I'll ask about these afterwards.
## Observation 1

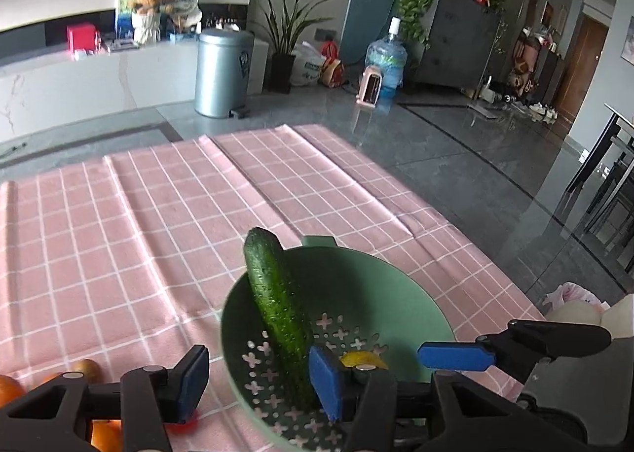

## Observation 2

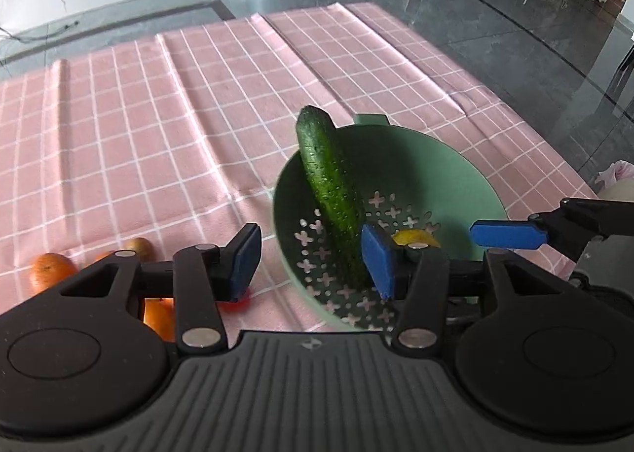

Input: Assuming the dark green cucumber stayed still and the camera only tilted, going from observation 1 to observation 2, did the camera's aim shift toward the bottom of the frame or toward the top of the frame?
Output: Toward the bottom of the frame.
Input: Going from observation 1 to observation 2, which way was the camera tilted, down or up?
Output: Down.
